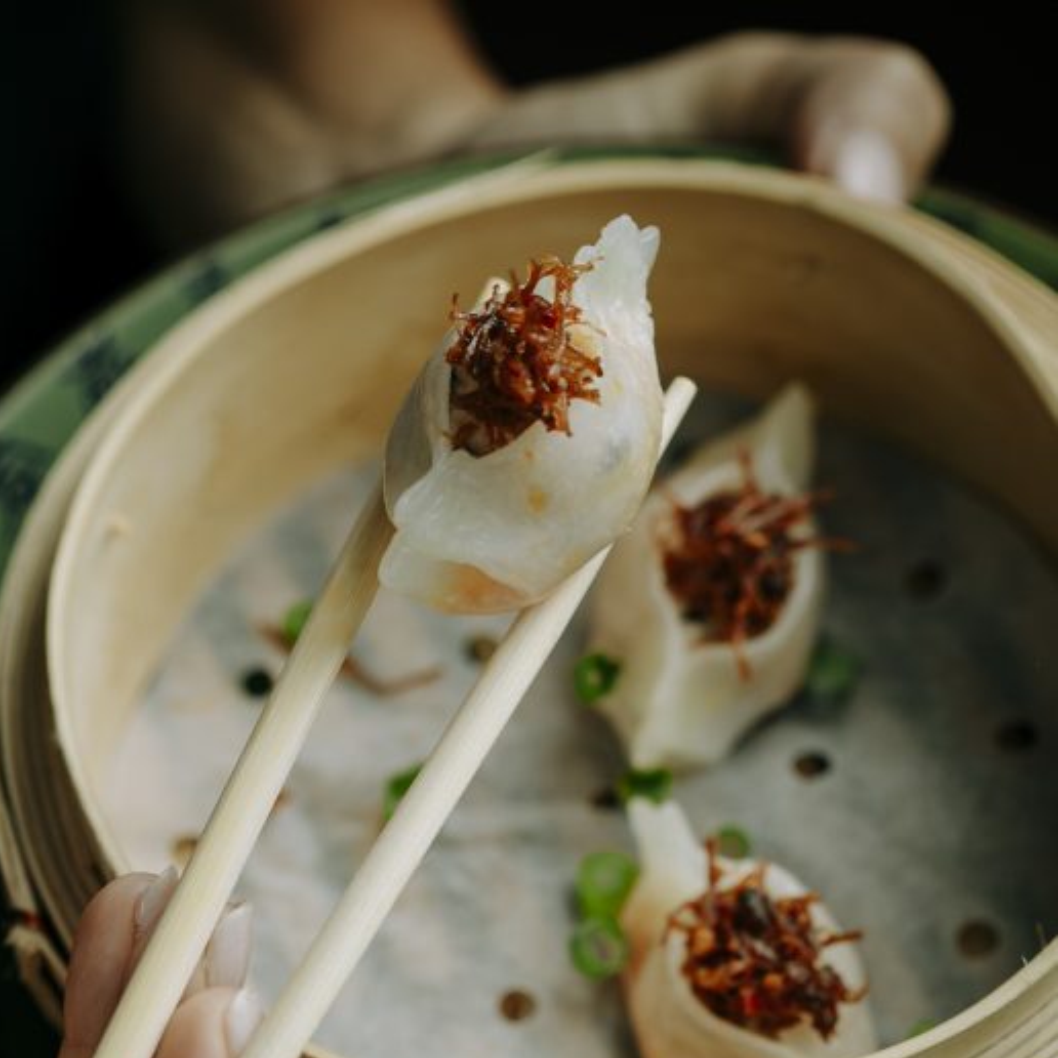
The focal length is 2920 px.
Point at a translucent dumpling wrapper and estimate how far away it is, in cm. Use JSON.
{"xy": [536, 470], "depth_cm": 34.8}
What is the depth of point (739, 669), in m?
0.423
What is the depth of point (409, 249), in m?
0.429
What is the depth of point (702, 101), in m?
0.492
